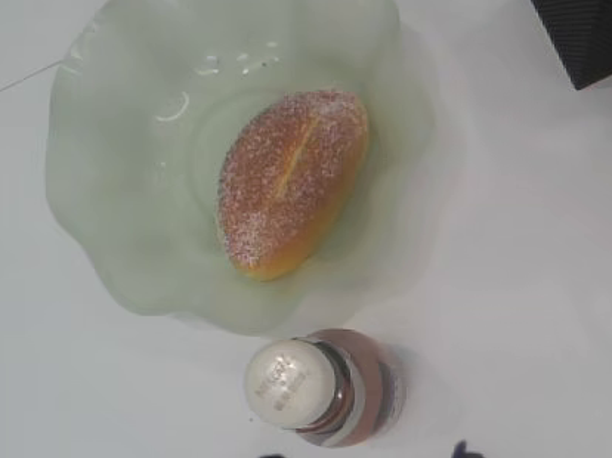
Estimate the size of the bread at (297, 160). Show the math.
Physical size ≈ 11.1 cm
Opposite edges: (234, 263), (341, 91)
Size in pixels = √((341 − 234)² + (263 − 91)²) = 203 px
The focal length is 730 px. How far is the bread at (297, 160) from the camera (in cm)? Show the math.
Depth = focal length × physical size ÷ size in pixels = 730 × 11.1 ÷ 203 = 39.9 cm
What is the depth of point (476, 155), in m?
0.424
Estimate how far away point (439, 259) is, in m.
0.421
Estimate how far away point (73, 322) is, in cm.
45.8
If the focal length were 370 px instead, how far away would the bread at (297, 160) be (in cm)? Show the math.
Depth = focal length × physical size ÷ size in pixels = 370 × 11.1 ÷ 203 = 20.2 cm
